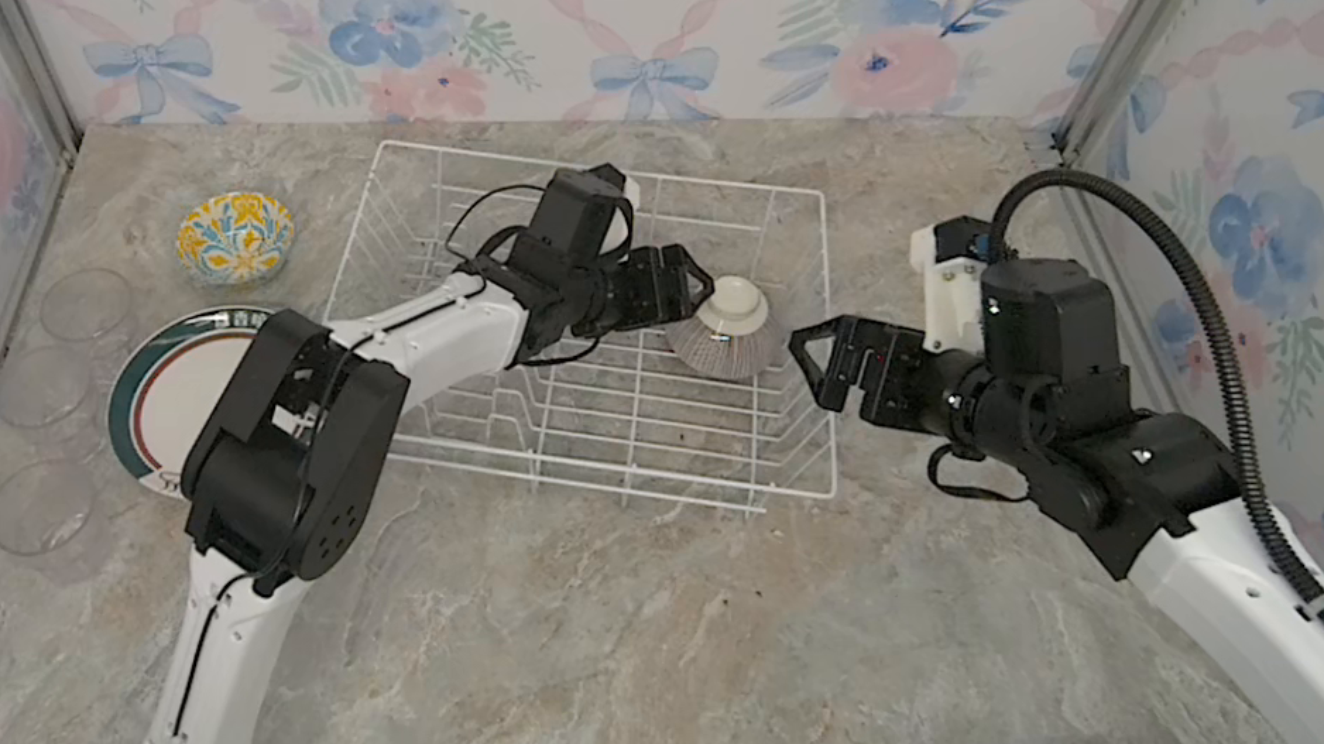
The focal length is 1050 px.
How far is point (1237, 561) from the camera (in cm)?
49.5
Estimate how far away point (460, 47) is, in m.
1.171
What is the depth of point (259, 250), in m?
1.106
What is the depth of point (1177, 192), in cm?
108.1
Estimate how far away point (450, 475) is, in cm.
95.9
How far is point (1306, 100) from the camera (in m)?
0.904
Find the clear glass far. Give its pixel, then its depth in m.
(83, 307), 1.063 m
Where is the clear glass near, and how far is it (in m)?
(582, 470), 0.872 m
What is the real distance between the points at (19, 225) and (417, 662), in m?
0.674
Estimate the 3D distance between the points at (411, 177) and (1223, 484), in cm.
83.9
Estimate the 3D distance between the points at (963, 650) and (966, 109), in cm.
63.7
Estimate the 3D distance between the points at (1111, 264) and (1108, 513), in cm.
72.1
